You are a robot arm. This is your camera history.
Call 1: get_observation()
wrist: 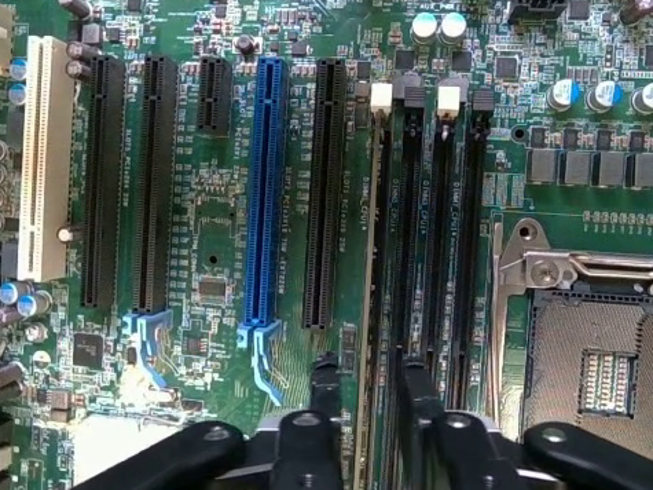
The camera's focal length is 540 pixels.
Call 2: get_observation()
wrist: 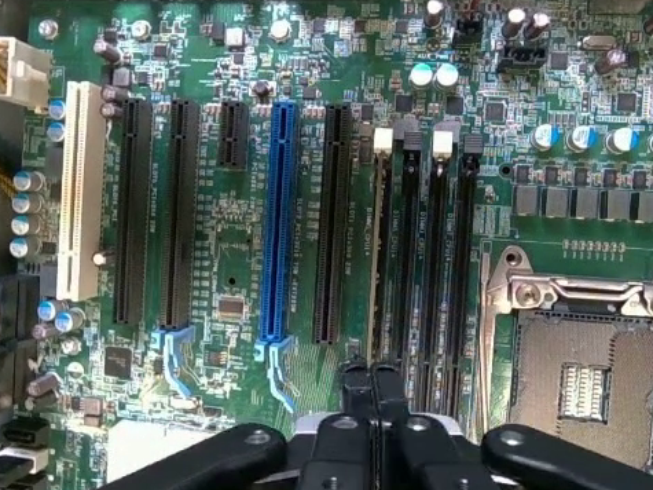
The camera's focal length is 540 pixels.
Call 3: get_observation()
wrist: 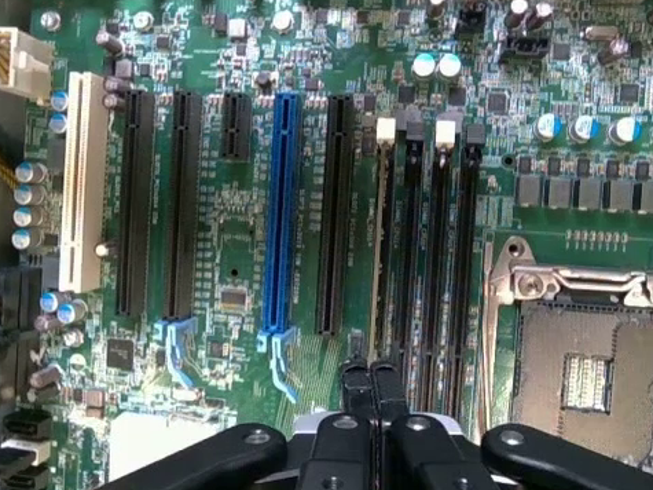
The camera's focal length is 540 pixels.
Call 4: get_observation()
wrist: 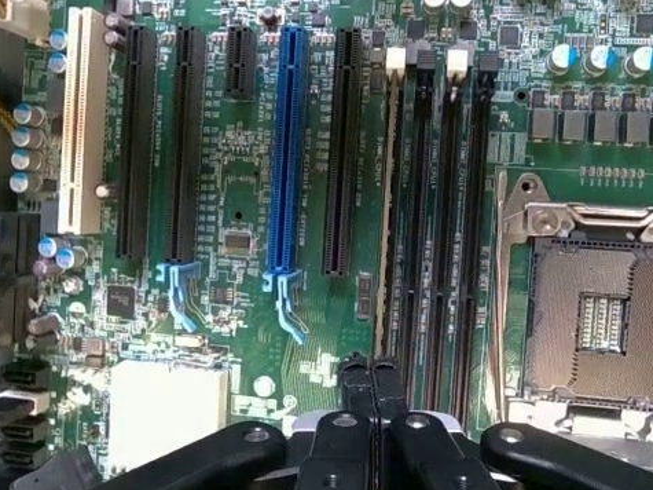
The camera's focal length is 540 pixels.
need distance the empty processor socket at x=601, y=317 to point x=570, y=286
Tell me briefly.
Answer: approx 0.6 in
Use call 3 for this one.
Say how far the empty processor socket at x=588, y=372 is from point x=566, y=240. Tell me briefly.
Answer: ~1.9 in
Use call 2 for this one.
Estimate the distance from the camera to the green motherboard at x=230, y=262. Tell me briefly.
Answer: About 8.6 in.
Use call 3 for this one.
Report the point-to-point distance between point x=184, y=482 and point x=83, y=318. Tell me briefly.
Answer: About 6.4 in.
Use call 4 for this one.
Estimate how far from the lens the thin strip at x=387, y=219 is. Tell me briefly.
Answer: 7.3 in, roughly.
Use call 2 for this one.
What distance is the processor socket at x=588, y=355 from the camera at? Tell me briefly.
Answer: Somewhere near 7.8 in.
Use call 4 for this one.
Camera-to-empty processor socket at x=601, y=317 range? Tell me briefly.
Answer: Looks like 7.6 in.
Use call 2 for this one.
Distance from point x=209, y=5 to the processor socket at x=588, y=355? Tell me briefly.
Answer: Somewhere around 7.8 in.
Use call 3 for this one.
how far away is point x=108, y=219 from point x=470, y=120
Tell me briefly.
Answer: ~5.9 in
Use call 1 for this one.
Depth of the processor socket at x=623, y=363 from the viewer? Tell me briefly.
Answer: Around 6.9 in.
